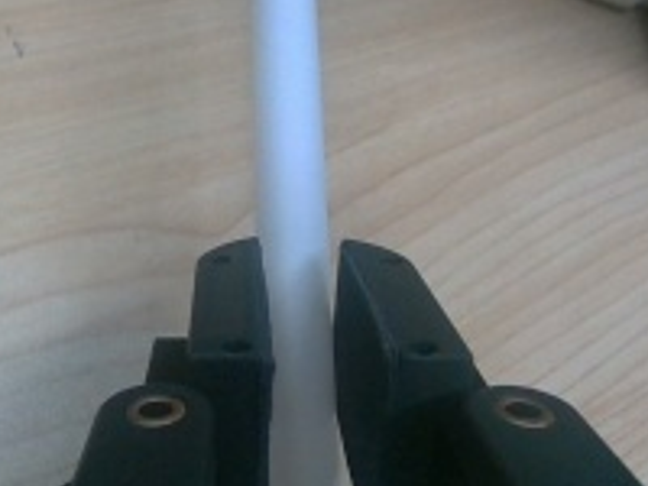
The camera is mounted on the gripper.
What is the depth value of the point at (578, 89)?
8.8 inches
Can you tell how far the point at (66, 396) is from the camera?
5.4 inches
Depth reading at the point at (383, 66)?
8.2 inches
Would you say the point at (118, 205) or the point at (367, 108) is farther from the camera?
the point at (367, 108)
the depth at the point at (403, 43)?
8.5 inches
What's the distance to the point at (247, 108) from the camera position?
7.4 inches
